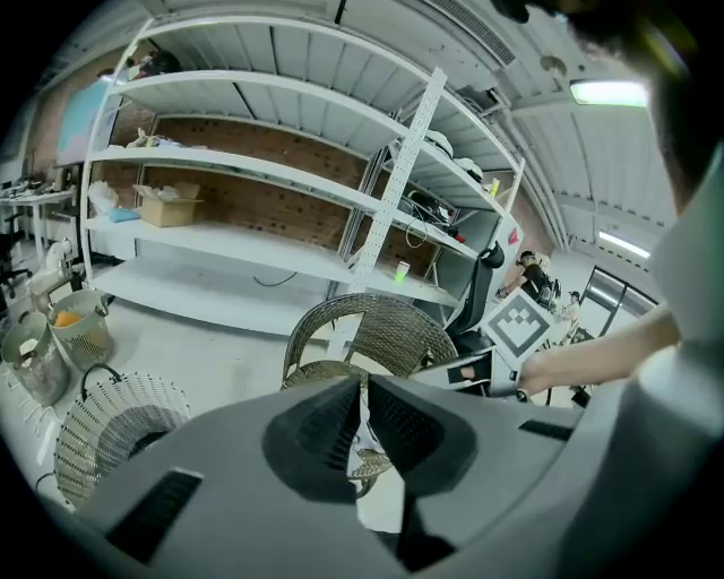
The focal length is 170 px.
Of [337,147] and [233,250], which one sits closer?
[233,250]

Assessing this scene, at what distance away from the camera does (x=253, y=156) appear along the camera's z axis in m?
0.968

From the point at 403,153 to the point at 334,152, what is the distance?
73.0 cm

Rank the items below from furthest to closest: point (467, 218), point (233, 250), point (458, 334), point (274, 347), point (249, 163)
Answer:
point (467, 218) → point (458, 334) → point (274, 347) → point (233, 250) → point (249, 163)

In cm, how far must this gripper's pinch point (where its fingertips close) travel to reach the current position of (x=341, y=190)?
81.9

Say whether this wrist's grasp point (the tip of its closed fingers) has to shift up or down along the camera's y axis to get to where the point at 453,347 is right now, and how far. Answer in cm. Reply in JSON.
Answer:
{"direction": "down", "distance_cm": 13.7}

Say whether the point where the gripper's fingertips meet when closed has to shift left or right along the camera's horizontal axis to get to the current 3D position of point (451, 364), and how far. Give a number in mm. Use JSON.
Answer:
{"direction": "right", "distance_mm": 101}

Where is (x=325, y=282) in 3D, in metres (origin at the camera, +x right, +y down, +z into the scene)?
(-0.355, -0.076, 1.546)

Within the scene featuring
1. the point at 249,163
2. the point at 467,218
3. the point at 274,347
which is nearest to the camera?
the point at 249,163

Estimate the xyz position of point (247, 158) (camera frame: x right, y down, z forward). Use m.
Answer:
(-0.506, -0.573, 0.541)

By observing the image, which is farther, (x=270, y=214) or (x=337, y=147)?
(x=270, y=214)

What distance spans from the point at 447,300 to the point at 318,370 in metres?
1.130

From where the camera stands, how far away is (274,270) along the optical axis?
1.384 meters

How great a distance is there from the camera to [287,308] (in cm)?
116.8

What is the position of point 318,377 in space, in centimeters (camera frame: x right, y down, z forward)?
(-15.5, 29.9, 53.7)

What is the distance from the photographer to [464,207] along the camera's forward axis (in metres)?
1.420

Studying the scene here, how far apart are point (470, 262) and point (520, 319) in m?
1.539

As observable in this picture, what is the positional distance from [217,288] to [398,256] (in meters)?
1.635

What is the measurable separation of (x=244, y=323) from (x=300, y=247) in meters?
0.645

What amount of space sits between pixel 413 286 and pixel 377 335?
0.707 meters

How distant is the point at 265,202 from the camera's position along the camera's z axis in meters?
1.161

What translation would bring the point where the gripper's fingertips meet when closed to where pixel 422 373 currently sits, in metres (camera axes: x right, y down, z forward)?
(0.072, 0.060, 0.101)

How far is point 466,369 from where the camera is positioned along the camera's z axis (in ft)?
0.578

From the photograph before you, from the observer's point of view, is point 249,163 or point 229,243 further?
point 229,243

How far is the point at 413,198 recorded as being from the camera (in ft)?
3.548

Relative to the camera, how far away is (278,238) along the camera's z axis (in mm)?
1216

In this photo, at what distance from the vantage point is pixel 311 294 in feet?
4.830
